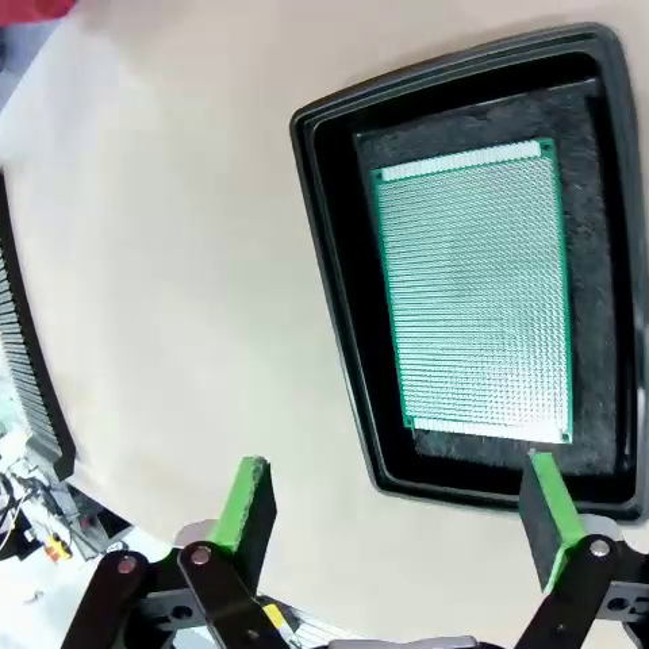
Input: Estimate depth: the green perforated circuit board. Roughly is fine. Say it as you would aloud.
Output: seven inches
